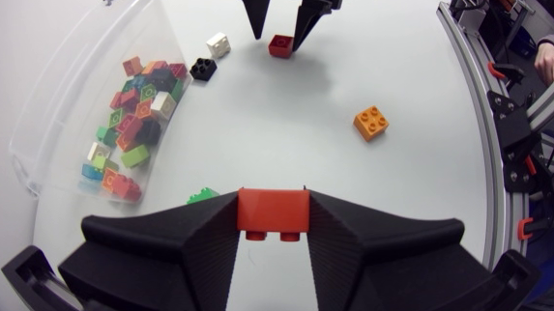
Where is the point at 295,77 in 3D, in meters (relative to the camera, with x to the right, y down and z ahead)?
(0.027, -0.112, 0.301)

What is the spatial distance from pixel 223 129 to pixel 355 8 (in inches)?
14.19

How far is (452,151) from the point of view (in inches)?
9.15

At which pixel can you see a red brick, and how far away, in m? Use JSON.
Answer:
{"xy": [274, 212], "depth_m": 0.093}

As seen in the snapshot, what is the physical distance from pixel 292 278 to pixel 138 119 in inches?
10.13

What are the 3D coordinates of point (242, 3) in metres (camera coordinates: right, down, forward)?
(-0.077, -0.338, 0.399)

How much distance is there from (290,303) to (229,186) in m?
0.155

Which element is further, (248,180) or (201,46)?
(201,46)

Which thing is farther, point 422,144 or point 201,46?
point 201,46

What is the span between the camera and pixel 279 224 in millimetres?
92

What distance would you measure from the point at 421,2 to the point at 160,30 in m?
0.573

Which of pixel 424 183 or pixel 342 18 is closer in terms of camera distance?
pixel 424 183

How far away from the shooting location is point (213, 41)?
0.312m

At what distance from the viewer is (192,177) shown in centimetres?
26.5

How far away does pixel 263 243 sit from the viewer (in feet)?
0.748

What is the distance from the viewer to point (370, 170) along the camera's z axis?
0.242m

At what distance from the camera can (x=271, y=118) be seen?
28.2 centimetres

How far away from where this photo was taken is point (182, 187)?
0.859ft
